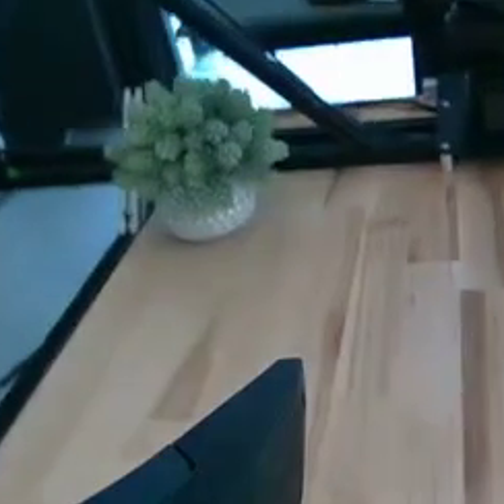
Operator: Test: the green plant ball width greater than 83 mm?
Robot: yes
